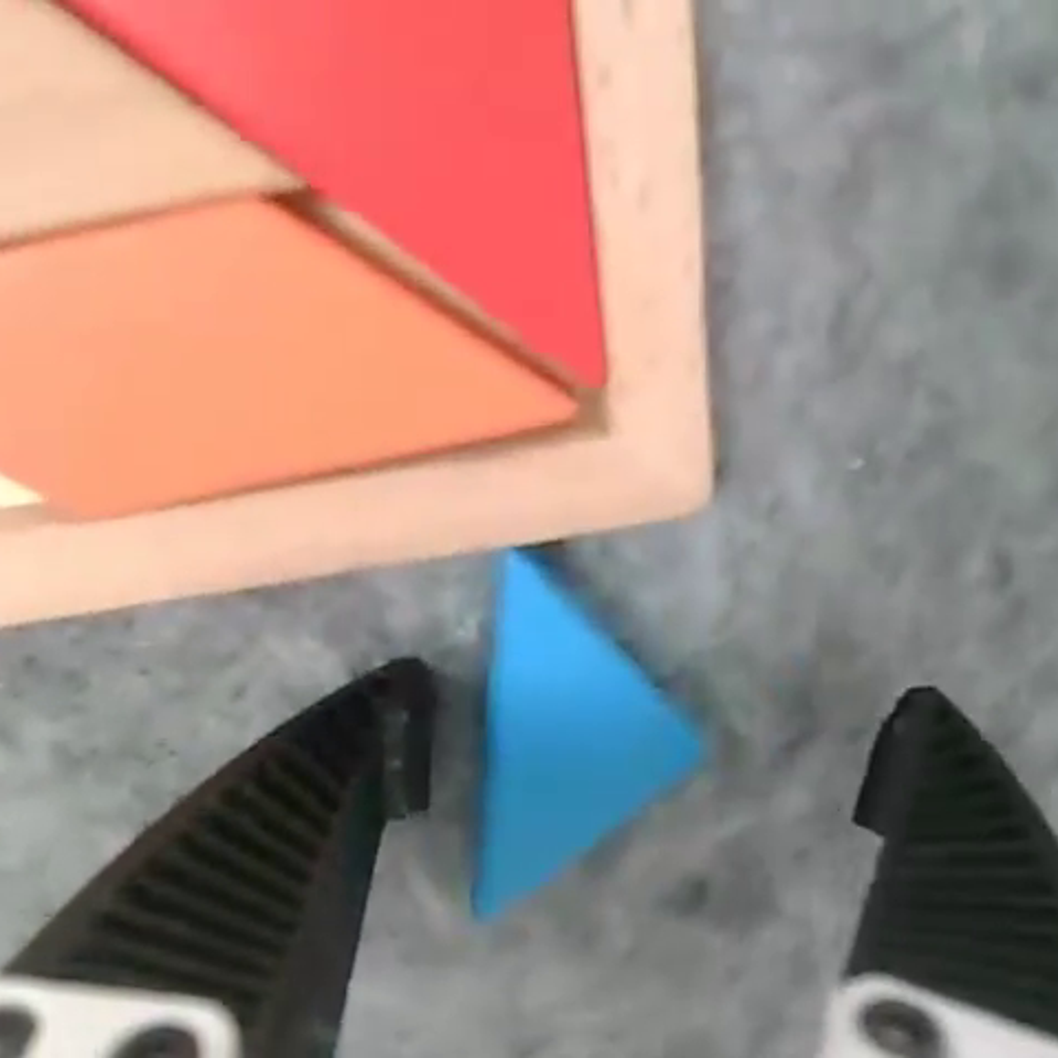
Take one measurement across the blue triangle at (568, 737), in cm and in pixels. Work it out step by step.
Actual size ≈ 2.4 cm
Edges: (483, 732), (701, 745)
Apparent size = sqrt((701 - 483)^2 + (745 - 732)^2) = 218 px
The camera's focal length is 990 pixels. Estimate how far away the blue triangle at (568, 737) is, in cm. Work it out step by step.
Depth = focal length * actual size / apparent size = 990 * 2.4 / 218 = 10.9 cm
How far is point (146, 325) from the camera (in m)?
0.088
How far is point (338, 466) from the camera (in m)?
0.094
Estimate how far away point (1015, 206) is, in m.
0.099
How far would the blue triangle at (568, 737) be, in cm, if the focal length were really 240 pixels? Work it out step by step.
Depth = focal length * actual size / apparent size = 240 * 2.4 / 218 = 2.6 cm
